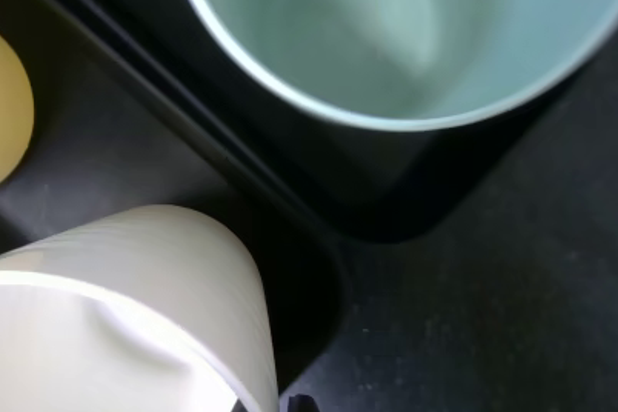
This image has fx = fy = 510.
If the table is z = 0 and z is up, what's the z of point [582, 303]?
0 millimeters

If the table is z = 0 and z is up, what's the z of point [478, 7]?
17 millimeters

